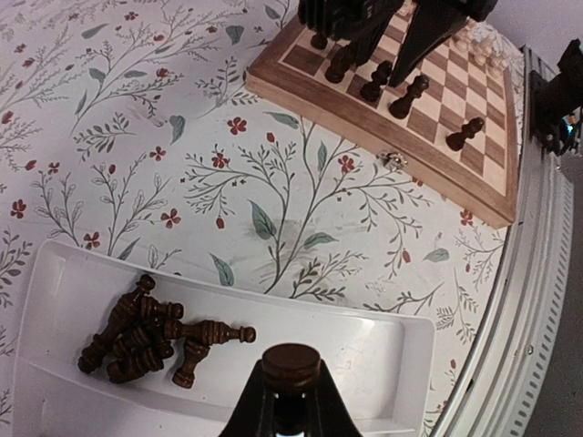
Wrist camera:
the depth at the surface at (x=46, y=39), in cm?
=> About 23.8 centimeters
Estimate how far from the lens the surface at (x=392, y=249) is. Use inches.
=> About 9.4 inches
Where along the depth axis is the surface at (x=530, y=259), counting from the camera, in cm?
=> About 27.2 centimeters
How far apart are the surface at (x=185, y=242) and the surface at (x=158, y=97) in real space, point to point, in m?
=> About 0.131 meters
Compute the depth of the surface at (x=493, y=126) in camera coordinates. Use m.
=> About 0.287 meters
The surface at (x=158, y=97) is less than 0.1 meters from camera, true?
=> No
